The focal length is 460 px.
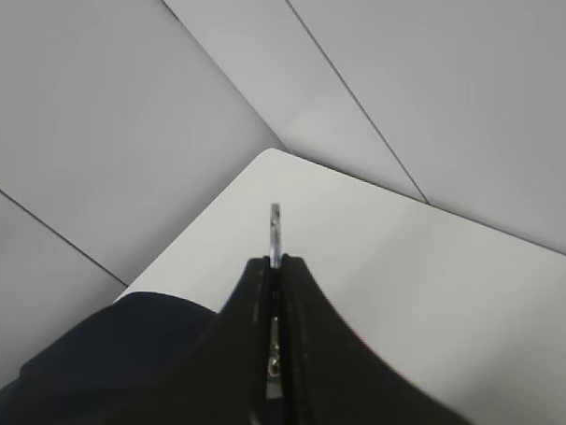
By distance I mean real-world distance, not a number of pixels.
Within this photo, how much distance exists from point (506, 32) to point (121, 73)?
2.026 feet

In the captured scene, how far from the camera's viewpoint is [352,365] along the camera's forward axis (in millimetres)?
73

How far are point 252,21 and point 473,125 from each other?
24.9 cm

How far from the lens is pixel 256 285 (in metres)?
0.10

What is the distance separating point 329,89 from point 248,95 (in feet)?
1.09

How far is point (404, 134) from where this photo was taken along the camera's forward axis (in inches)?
14.07

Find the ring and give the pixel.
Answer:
[275,230]

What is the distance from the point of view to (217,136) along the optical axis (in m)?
0.79

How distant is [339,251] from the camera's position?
465 mm

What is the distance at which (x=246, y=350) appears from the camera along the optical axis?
0.252 feet

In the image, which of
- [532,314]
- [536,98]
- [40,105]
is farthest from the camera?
[40,105]

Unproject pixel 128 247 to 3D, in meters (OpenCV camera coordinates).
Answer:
(-0.269, 0.062, 0.802)

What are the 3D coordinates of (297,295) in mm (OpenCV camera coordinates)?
(3, 17, 95)

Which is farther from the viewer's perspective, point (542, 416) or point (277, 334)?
point (542, 416)

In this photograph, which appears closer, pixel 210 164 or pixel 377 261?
pixel 377 261

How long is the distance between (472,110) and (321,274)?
0.786 ft

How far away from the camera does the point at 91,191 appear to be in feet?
2.44

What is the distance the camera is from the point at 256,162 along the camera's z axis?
2.583ft
